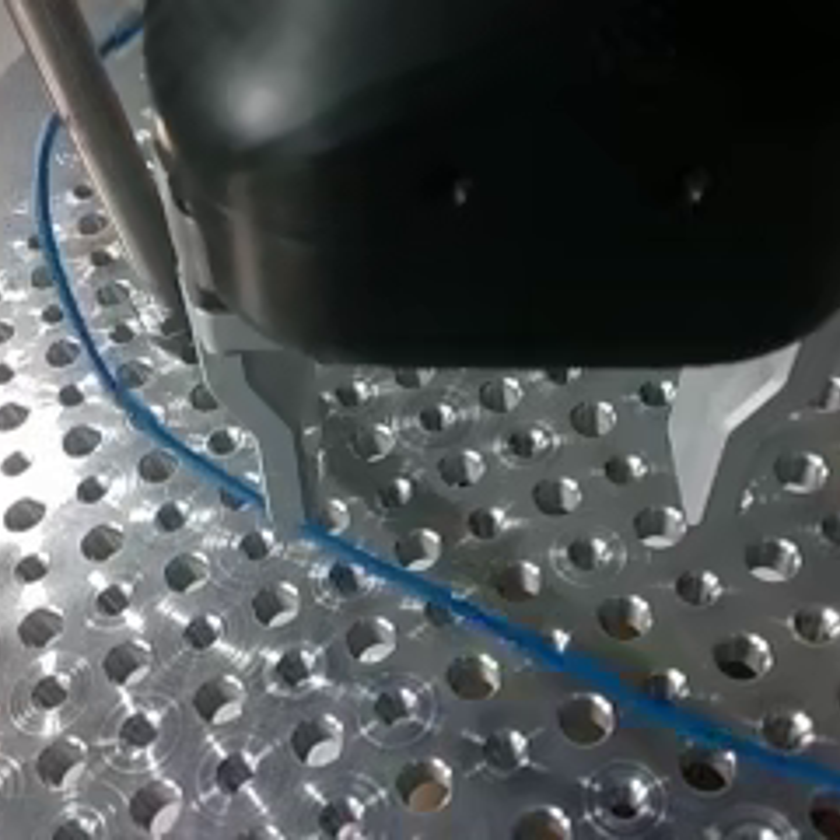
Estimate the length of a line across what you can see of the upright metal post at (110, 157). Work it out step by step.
Physical span ≈ 1.1 cm
Edge pixels: (84, 170), (134, 146)
Apparent span = √((134 − 84)² + (170 − 146)²) = 55 px
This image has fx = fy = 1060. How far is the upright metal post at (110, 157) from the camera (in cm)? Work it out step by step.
Depth = focal length × physical span / apparent span = 1060 × 1.1 / 55 = 21.2 cm
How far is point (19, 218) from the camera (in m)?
0.279
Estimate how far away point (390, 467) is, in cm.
21.2
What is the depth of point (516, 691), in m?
0.180
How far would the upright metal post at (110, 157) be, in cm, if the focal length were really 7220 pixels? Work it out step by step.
Depth = focal length × physical span / apparent span = 7220 × 1.1 / 55 = 144.4 cm
